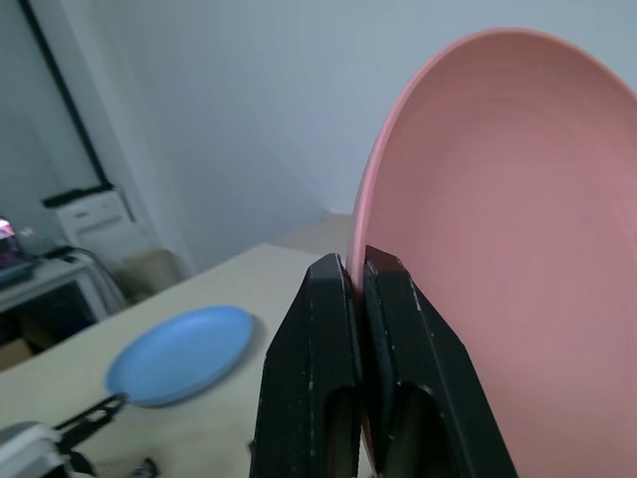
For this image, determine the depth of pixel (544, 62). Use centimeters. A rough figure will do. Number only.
14
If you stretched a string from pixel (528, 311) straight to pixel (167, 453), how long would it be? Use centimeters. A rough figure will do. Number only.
36
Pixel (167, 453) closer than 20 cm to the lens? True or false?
false
